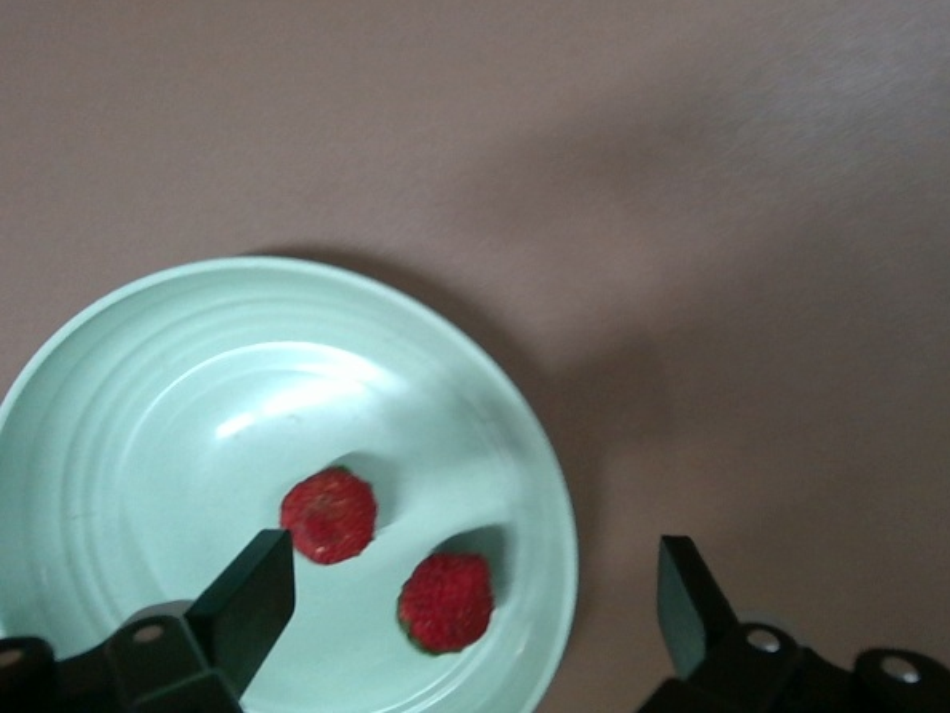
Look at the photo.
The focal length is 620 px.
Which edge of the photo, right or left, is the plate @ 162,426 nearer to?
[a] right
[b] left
b
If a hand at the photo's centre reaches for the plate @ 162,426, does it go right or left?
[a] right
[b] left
b
